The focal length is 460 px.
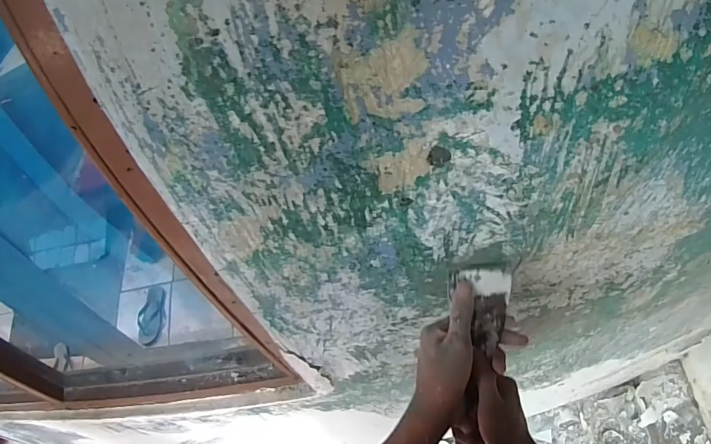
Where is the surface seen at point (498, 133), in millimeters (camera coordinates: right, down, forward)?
(92, -58, 282)

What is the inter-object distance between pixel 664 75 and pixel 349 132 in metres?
0.219

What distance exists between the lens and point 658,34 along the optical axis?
221 millimetres

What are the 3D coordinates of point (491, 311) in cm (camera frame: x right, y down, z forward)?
(12.5, 8.5, 40.7)

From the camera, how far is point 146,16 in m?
0.184

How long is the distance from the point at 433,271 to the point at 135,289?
1.942 meters

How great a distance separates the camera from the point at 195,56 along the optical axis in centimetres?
20.8

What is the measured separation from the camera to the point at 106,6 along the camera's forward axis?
0.174m

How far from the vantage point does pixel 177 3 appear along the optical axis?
0.183m

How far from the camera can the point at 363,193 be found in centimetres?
31.2

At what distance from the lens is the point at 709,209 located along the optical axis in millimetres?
406

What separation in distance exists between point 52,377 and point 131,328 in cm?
125.4

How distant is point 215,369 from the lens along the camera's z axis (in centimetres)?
67.2

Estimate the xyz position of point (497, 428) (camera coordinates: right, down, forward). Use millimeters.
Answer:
(126, 193, 378)

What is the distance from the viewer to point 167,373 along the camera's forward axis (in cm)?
67.7

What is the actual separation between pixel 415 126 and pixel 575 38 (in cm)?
11.0

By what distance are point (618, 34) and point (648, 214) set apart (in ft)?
0.801
